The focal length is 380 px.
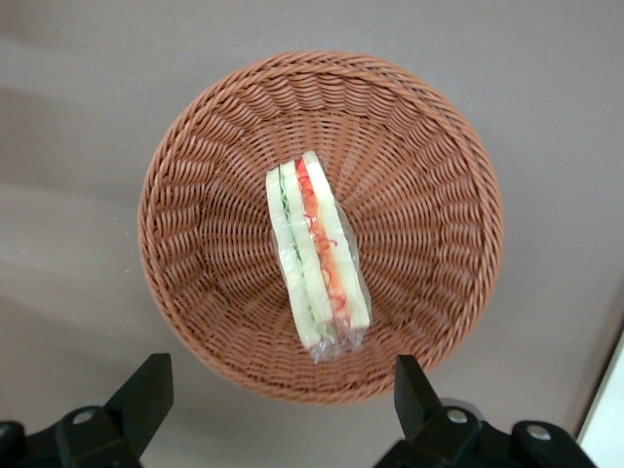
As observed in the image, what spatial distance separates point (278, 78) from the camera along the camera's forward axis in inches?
10.98

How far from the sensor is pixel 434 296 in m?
0.340

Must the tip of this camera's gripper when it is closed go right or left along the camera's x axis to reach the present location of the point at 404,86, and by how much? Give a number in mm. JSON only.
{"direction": "right", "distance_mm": 76}

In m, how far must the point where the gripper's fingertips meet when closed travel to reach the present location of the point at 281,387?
0.193

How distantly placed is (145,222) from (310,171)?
0.459 ft

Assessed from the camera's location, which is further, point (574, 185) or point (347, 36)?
point (574, 185)

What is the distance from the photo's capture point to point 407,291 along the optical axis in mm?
352

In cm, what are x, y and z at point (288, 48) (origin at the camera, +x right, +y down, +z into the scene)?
(-2.2, -16.1, 31.8)

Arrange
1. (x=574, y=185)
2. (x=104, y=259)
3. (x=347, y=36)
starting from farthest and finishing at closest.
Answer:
(x=104, y=259)
(x=574, y=185)
(x=347, y=36)

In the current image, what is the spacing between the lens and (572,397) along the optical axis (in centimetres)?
38.9

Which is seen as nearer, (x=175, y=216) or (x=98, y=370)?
(x=175, y=216)

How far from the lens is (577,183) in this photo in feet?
1.104

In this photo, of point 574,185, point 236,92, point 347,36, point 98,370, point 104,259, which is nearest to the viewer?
point 236,92

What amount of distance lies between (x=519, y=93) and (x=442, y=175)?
10.0cm

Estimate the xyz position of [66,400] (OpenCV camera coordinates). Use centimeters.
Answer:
(-27.1, 17.6, 41.0)

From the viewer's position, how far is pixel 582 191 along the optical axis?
1.109 feet

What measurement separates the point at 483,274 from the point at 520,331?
4.78 inches

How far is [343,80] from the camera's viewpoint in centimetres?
27.9

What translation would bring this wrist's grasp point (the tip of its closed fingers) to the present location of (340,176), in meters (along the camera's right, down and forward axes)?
(0.034, -0.106, 0.161)

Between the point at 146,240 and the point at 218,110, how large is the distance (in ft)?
0.394

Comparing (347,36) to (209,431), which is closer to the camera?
(347,36)

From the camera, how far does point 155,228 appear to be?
1.017ft

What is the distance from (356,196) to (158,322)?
237 mm

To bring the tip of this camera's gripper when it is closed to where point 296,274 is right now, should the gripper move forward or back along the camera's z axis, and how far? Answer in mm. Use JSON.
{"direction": "forward", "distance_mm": 94}

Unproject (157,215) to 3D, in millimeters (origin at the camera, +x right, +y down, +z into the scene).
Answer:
(-128, -19, 307)

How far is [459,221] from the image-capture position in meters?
0.315

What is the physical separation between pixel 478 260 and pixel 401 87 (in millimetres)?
148
